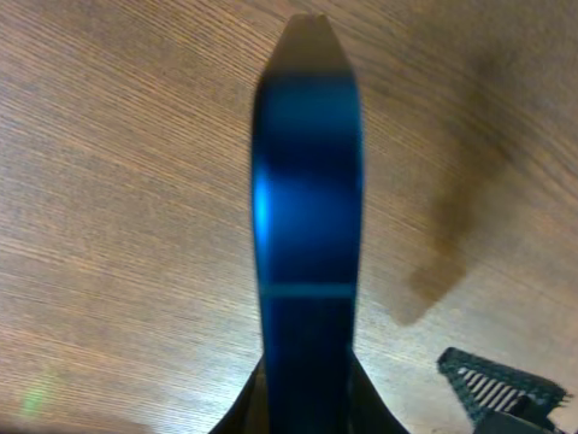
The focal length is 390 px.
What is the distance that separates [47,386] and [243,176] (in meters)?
0.188

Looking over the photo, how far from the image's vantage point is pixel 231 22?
0.656ft

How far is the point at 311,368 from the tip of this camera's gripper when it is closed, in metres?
0.045

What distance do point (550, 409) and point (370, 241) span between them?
0.524 ft

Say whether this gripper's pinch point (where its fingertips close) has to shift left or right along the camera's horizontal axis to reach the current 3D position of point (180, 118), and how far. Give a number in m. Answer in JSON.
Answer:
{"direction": "left", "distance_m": 0.063}

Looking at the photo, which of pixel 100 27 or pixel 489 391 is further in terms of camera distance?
pixel 489 391

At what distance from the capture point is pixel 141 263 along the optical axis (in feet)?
0.786

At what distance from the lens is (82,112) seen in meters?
0.203

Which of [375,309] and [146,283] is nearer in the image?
[146,283]

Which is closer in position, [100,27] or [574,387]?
[100,27]

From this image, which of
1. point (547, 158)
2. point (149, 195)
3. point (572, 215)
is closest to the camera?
point (149, 195)

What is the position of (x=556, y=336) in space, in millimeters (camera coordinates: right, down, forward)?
(248, 111, 344)

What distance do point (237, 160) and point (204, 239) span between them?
53mm

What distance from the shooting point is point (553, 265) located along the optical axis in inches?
12.13

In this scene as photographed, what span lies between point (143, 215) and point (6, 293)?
0.294 feet

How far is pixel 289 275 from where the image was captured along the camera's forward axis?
0.047 metres

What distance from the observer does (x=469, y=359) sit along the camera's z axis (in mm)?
255

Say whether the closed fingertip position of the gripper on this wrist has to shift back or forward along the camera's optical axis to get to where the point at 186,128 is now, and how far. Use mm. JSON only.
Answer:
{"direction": "forward", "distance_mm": 120}

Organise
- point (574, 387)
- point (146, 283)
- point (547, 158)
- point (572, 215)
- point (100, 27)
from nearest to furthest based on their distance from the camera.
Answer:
point (100, 27) → point (146, 283) → point (547, 158) → point (572, 215) → point (574, 387)

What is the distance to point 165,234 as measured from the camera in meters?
0.236

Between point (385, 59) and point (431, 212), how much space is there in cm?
10.7

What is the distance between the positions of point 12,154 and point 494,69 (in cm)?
27.6

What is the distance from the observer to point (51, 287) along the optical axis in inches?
9.24

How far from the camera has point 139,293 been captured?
0.247 m

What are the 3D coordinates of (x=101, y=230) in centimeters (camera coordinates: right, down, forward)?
(-10.6, 0.8, 22.8)

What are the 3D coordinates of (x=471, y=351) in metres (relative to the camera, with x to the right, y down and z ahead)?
(0.158, 0.116, 0.327)

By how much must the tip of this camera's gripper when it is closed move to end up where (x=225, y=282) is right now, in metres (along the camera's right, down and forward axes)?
(-0.045, 0.008, 0.161)
